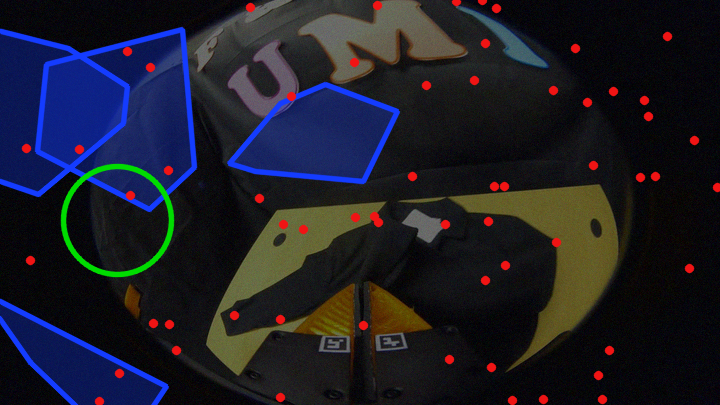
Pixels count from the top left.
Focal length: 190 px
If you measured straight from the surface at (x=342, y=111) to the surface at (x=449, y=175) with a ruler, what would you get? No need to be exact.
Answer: about 39 centimeters
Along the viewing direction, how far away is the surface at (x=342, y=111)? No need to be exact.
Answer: about 44 centimeters
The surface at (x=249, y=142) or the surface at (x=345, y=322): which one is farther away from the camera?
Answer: the surface at (x=249, y=142)
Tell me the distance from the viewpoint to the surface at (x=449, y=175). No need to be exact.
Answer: about 51 centimeters
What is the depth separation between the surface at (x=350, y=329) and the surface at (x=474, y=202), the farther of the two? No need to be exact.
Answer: about 27 centimeters
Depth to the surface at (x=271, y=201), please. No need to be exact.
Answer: about 90 centimeters
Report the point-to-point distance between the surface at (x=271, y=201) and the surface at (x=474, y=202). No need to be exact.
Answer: about 90 centimeters
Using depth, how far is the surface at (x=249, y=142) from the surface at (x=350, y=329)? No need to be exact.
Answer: about 80 centimeters
